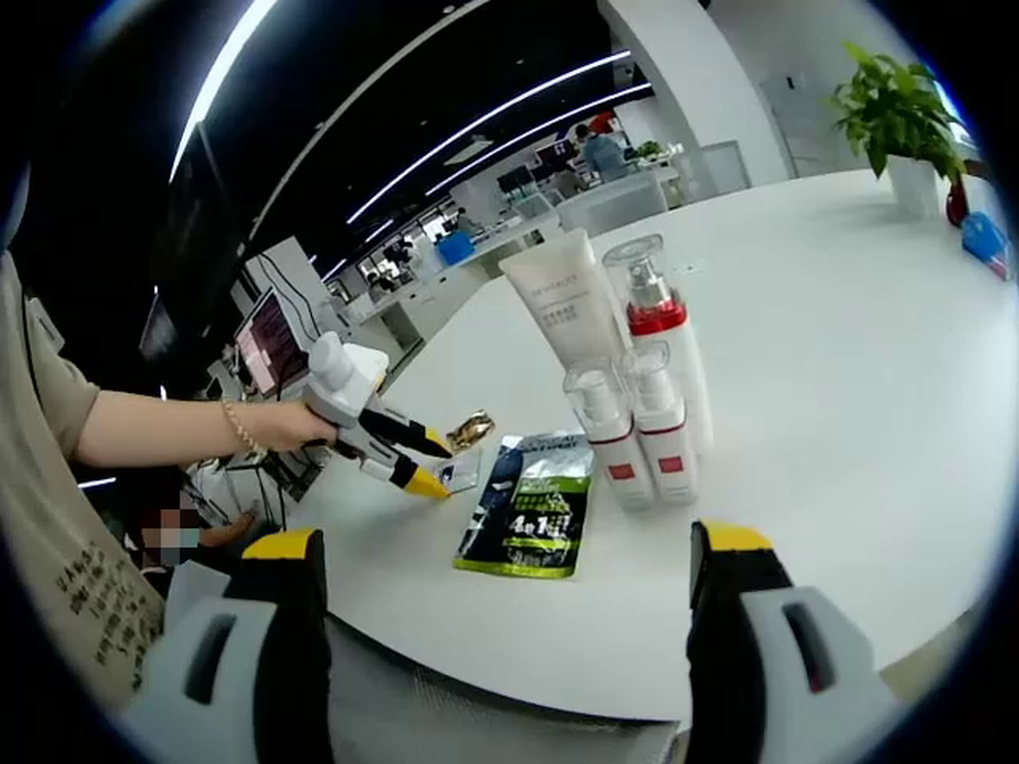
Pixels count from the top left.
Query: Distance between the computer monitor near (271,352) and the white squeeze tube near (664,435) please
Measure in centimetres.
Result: 83.1 cm
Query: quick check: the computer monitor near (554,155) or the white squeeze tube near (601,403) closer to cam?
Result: the white squeeze tube
